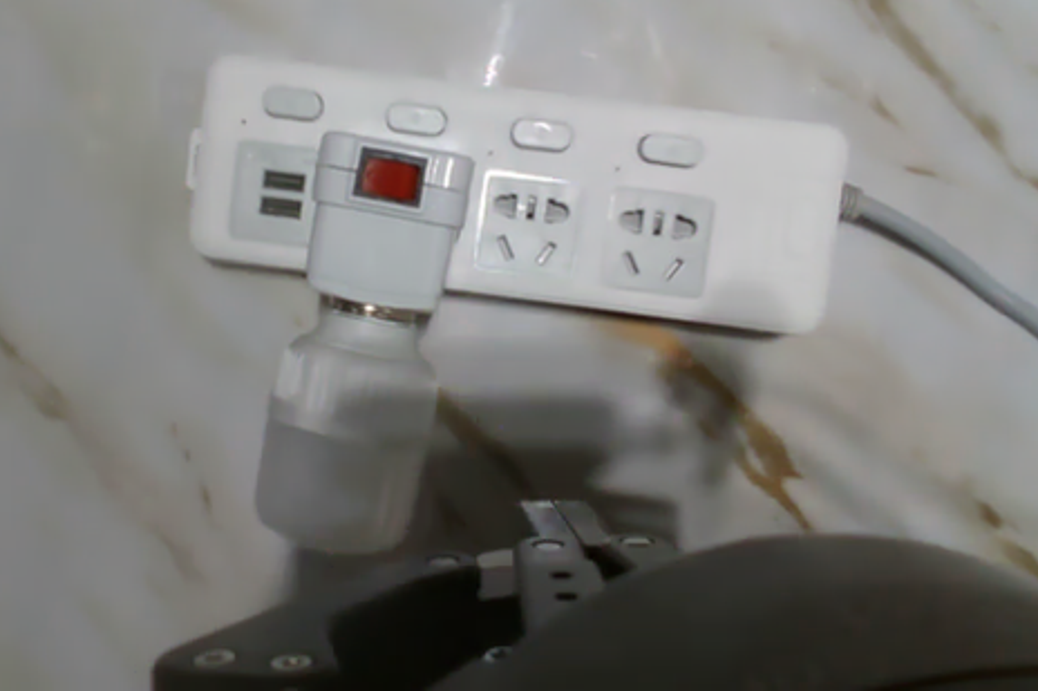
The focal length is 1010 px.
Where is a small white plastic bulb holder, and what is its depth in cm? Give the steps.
Pixel: (356, 387)
Edges: (326, 548), (401, 146)
Size in pixels = sqrt((401 - 326)^2 + (548 - 146)^2) = 409 px
True size: about 11.7 cm
Depth = focal length * true size / size in pixels = 1010 * 11.7 / 409 = 28.9 cm
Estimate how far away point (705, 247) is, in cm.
33.2
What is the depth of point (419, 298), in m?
0.280
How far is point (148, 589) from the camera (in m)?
0.378
